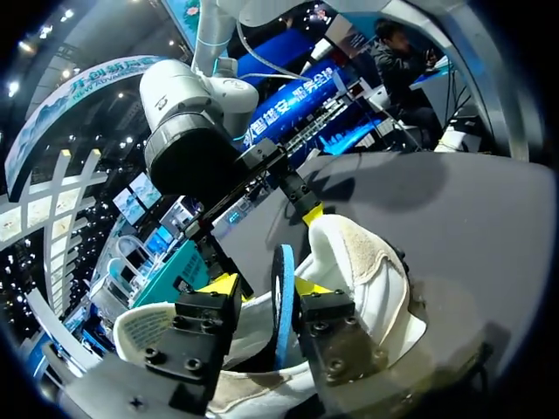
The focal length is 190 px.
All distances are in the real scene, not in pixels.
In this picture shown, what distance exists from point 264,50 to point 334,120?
1.35 metres

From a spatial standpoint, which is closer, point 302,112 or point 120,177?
point 302,112

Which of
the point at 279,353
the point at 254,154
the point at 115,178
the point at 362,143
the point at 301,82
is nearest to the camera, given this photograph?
the point at 279,353

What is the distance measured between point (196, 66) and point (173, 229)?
640.7cm

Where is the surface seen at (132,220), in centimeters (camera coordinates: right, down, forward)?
(-518.4, 43.0, 537.0)

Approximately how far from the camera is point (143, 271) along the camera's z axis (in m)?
4.31

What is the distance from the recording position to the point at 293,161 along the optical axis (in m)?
2.29

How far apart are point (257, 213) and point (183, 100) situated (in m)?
0.68

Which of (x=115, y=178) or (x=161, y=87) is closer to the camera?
(x=161, y=87)

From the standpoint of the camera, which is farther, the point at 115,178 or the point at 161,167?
the point at 115,178

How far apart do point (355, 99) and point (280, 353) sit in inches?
107.31

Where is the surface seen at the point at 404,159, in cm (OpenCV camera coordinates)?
(24.4, -9.2, 27.0)

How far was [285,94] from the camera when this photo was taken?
1916 millimetres

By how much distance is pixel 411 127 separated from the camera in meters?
1.01

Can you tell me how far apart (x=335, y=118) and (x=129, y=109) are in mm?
5210

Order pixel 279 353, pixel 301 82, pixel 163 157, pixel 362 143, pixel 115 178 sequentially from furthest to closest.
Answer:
pixel 115 178 > pixel 362 143 > pixel 301 82 > pixel 163 157 > pixel 279 353

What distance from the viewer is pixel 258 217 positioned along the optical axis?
72.8cm

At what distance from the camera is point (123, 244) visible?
4242 millimetres

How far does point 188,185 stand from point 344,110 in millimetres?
2569

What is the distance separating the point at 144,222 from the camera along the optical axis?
5546 millimetres

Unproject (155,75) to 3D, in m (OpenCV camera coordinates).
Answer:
(-0.177, -0.202, 0.181)

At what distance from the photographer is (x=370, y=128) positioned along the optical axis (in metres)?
2.03

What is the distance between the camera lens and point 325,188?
45.9 cm
